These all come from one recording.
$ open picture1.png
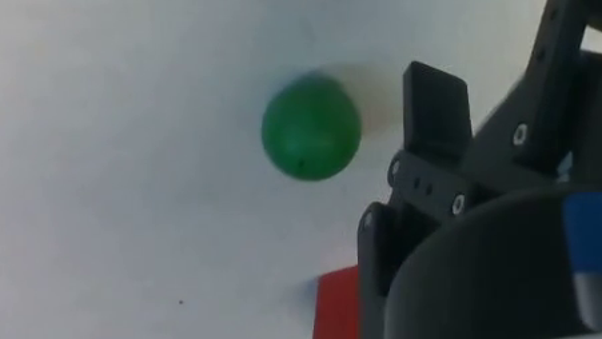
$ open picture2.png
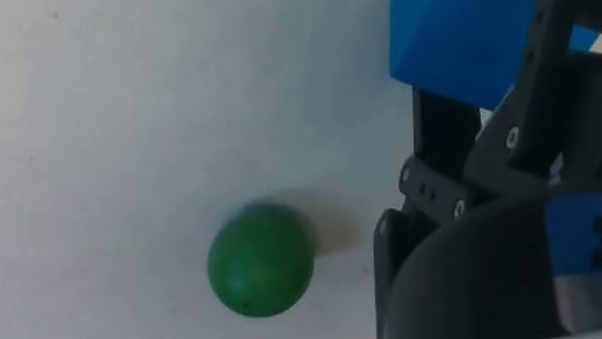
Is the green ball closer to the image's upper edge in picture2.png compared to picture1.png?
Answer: No
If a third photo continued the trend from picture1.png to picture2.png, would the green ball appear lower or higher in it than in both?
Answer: Lower
